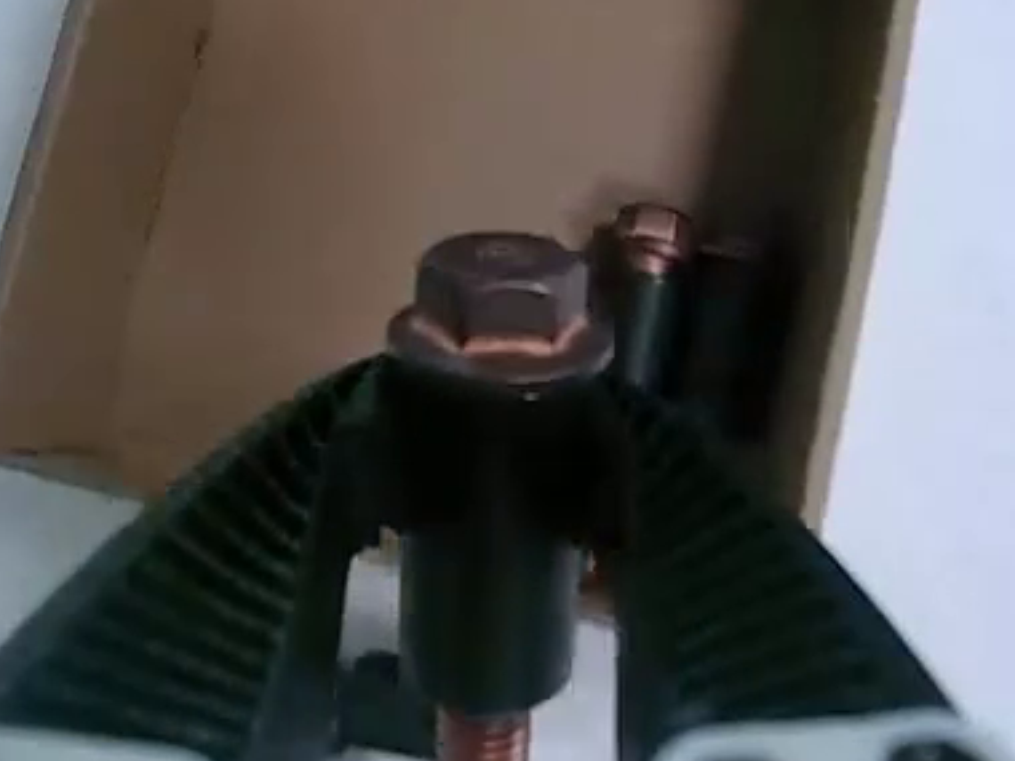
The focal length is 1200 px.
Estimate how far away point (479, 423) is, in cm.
11.8
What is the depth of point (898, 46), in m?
0.214
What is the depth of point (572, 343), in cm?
12.3
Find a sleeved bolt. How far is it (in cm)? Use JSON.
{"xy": [498, 305], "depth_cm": 11.9}
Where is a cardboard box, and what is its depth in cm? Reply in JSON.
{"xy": [137, 100], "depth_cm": 25.3}
